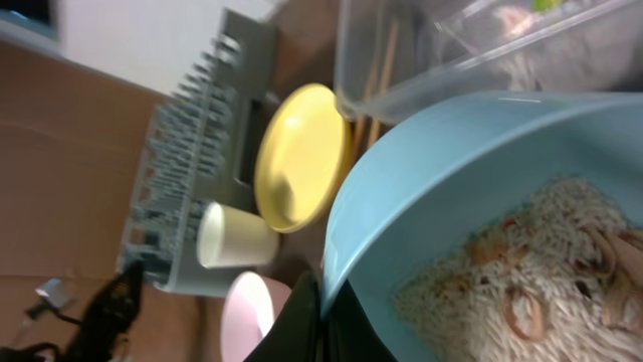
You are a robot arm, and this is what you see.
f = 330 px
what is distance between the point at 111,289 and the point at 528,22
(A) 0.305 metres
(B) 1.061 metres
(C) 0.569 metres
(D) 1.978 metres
C
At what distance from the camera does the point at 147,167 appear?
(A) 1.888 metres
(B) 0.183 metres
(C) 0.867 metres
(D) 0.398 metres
C
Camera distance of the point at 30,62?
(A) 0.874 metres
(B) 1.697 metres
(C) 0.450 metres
A
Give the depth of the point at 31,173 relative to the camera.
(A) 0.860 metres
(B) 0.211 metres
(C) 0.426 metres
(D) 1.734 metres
A
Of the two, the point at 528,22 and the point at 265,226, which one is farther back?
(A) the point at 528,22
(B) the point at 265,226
B
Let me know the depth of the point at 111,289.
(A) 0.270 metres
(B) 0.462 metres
B
